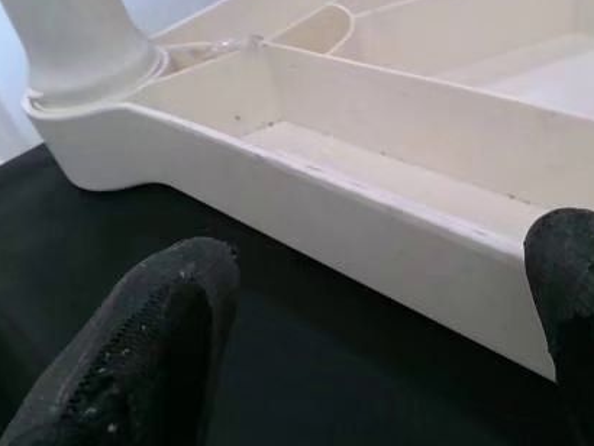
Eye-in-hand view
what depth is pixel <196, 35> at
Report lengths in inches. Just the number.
9.5
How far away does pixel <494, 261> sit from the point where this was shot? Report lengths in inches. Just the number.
4.3
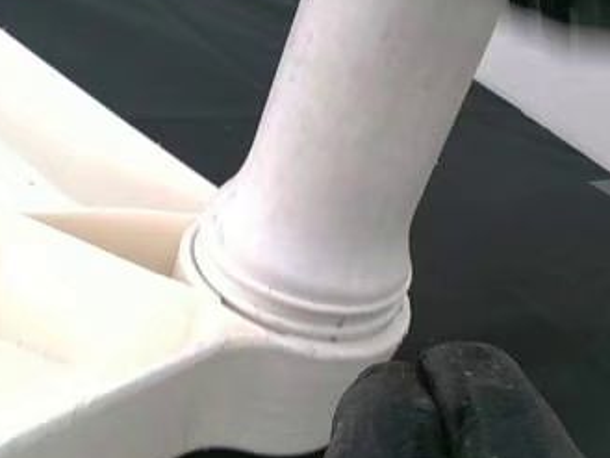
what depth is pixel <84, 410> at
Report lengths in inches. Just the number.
6.4
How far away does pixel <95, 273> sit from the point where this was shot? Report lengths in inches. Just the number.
7.9
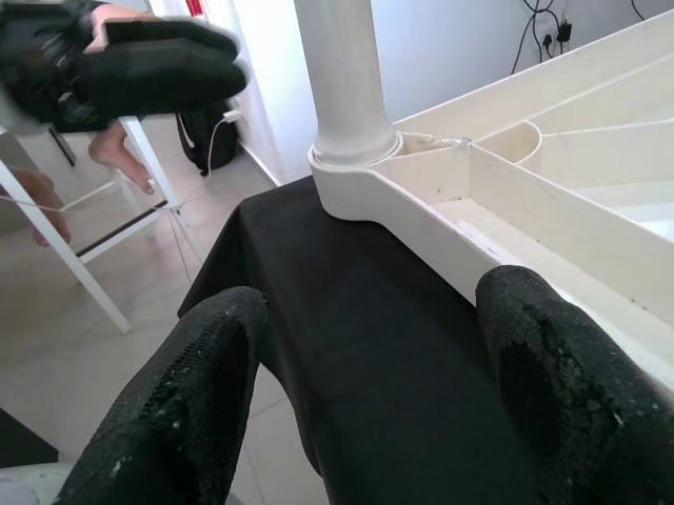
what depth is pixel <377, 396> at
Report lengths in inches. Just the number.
7.6
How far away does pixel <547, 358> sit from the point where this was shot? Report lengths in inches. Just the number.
2.7
